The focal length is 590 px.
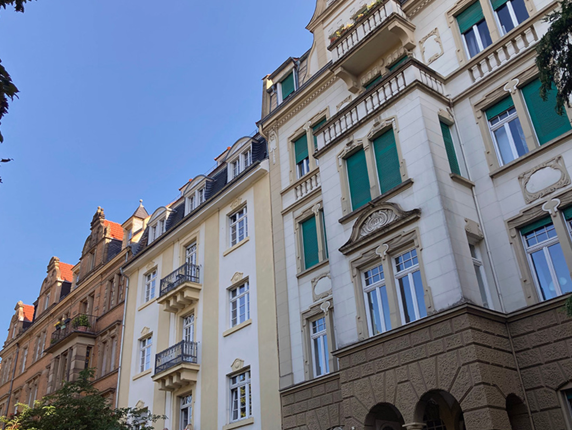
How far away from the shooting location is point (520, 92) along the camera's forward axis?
48.8 feet

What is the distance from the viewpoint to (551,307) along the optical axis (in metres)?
12.5

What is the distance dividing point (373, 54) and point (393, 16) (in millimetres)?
1478

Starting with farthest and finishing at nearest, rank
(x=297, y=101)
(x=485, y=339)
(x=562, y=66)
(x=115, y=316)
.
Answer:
(x=115, y=316) → (x=297, y=101) → (x=485, y=339) → (x=562, y=66)

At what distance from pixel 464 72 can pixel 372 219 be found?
16.2ft

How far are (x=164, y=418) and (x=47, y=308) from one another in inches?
938

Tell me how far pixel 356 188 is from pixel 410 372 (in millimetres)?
5571

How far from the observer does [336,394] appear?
1636cm

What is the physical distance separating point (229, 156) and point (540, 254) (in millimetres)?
15520

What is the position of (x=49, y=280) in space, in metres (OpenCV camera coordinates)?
(-17.53, 4.83, 43.18)

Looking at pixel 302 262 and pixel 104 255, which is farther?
pixel 104 255

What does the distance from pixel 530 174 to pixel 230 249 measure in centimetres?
1257

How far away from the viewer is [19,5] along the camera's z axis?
30.4ft

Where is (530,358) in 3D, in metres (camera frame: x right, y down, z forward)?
(5.11, 3.00, 12.61)

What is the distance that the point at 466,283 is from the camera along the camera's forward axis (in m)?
12.9

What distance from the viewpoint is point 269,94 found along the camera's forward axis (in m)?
24.7

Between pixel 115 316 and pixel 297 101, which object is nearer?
pixel 297 101

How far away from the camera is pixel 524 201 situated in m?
14.0

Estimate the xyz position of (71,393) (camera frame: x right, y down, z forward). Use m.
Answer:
(-7.19, 5.97, 19.65)

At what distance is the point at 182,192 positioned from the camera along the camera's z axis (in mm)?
29727

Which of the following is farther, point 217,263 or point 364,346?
point 217,263

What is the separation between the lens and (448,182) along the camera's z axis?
1446 cm

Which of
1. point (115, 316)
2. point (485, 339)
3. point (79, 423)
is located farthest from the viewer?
point (115, 316)
